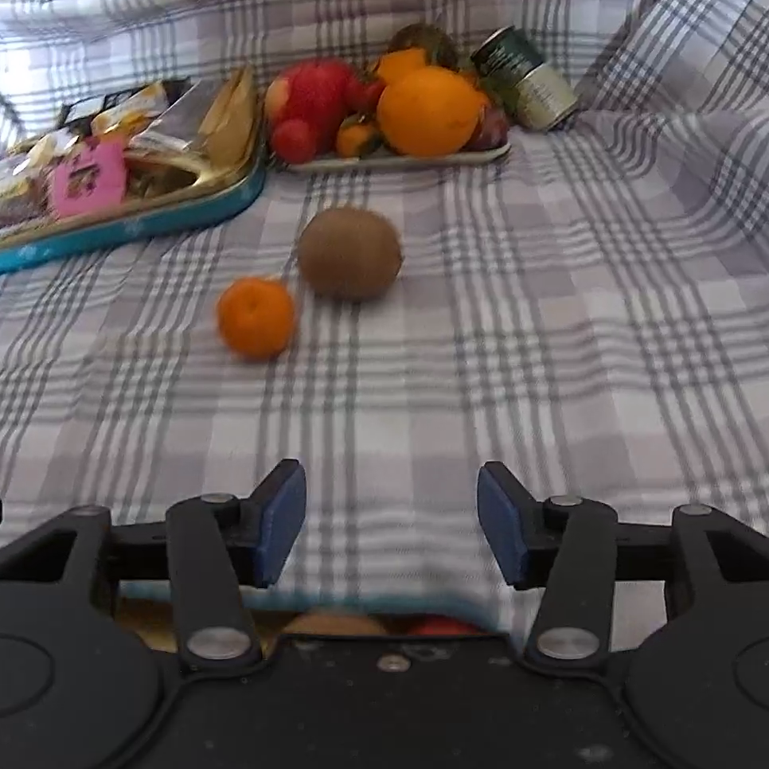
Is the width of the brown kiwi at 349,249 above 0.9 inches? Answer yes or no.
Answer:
yes
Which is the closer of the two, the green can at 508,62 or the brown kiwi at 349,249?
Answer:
brown kiwi
